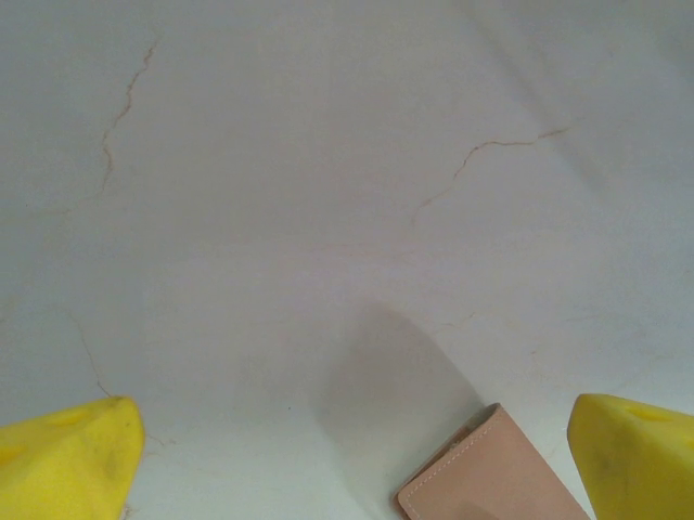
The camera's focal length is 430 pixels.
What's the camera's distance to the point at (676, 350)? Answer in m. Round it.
0.25 metres
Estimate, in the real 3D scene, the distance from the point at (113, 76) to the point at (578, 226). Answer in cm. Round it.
30 centimetres
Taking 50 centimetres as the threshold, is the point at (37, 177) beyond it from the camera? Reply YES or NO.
NO
